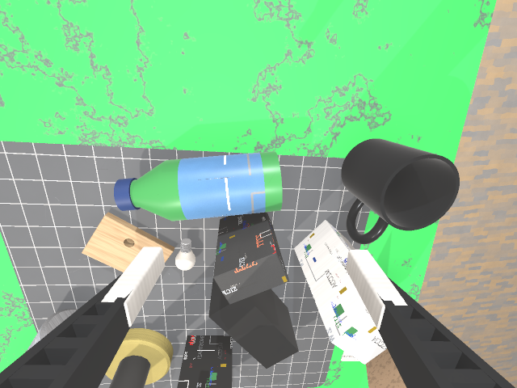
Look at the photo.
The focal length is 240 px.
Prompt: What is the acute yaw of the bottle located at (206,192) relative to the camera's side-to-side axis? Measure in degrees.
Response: Roughly 4°.

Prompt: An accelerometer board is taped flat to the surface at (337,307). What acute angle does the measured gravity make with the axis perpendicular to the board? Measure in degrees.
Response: Roughly 90°.

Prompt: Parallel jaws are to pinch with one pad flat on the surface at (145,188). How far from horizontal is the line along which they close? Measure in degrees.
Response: Roughly 49°.

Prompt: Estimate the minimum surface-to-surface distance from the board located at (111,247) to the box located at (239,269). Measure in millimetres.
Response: Roughly 64 millimetres.

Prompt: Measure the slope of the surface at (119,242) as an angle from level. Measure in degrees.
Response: Roughly 0°.

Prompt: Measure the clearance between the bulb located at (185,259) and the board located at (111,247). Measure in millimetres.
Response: Roughly 5 millimetres.

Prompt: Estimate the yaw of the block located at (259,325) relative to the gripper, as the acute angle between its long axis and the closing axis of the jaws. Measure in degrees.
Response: Roughly 55°.

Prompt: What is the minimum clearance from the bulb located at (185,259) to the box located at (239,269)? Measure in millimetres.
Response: Roughly 38 millimetres.

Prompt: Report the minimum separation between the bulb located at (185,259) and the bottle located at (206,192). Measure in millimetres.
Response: Roughly 39 millimetres.

